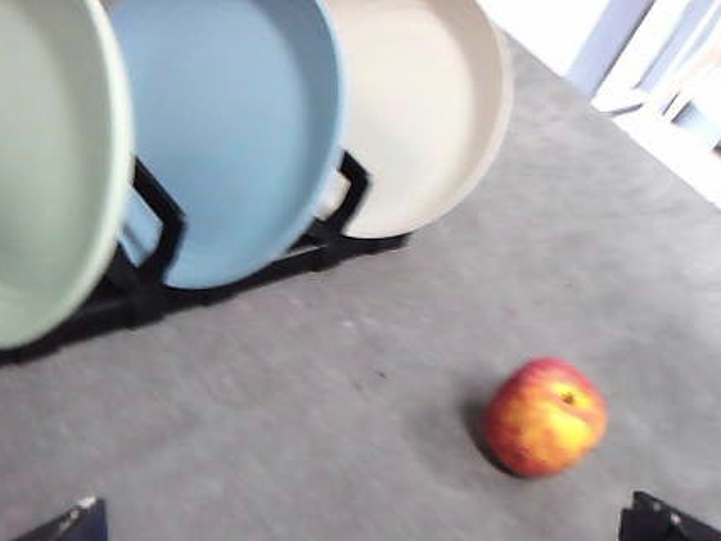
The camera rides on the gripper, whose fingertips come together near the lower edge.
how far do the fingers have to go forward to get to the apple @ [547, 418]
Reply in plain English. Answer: Only counting the approach direction, the apple @ [547, 418] is forward of the fingertip plane by 316 mm.
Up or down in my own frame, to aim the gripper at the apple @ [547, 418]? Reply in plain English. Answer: To aim directly at the apple @ [547, 418], the end effector must shift, in its own frame, down.
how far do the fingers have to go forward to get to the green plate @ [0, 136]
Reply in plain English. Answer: Only counting the approach direction, the green plate @ [0, 136] is forward of the fingertip plane by 305 mm.
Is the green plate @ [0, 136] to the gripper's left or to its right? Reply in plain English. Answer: The green plate @ [0, 136] lies to the gripper's left.
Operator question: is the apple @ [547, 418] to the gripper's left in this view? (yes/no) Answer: No
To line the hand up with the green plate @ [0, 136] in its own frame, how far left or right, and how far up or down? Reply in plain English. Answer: The in-plane displacement from the gripper axis to the green plate @ [0, 136] amounts to 192 mm to the left and 43 mm up.
